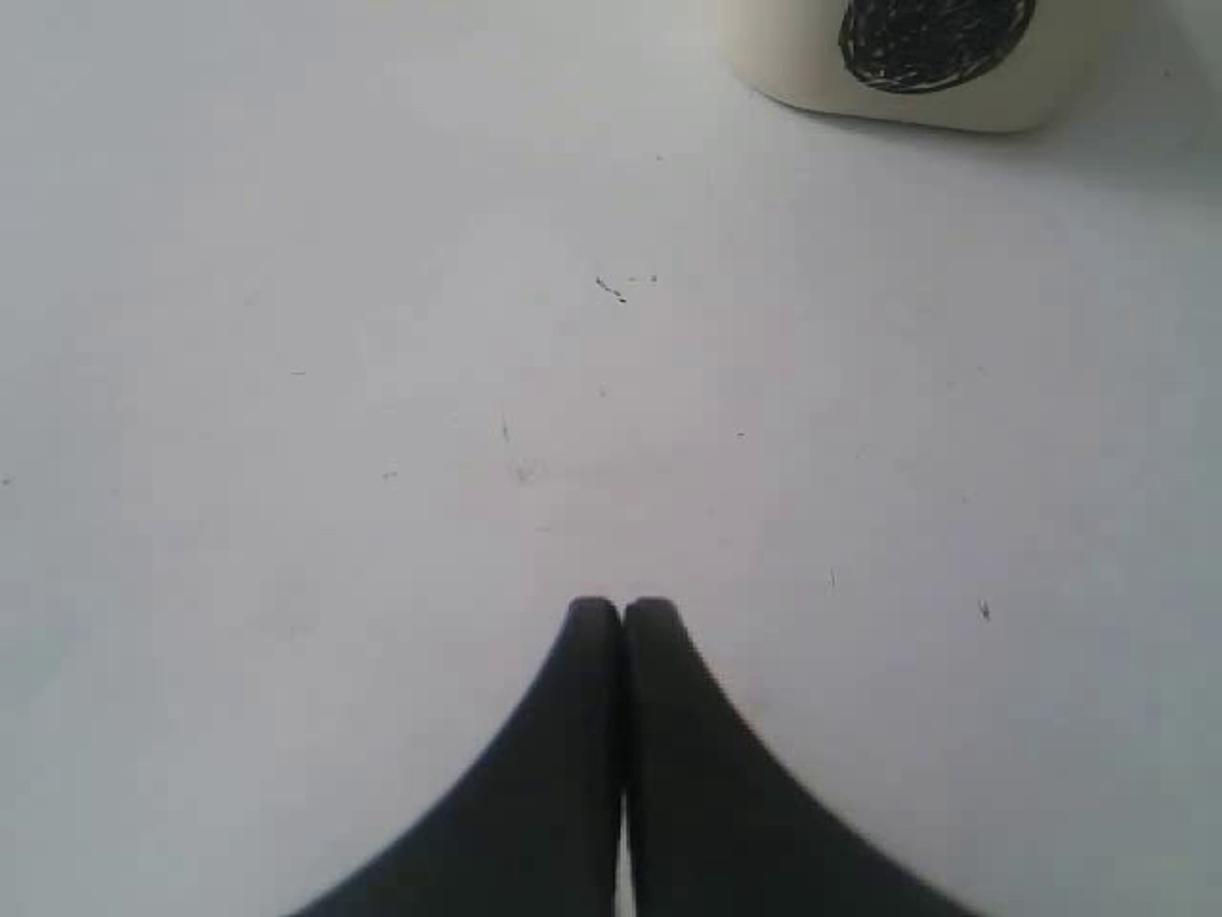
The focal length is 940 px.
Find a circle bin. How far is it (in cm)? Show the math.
Position in the image: (917, 58)
Opposite edges: (732, 65), (1091, 65)
Apparent span = 1091 − 732 = 359 px
Real span ≈ 13.9 cm
Distance = focal length × real span / apparent span = 940 × 13.9 / 359 = 36.4 cm
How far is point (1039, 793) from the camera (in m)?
0.228
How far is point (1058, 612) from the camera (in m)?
0.261
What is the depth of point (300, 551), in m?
0.243
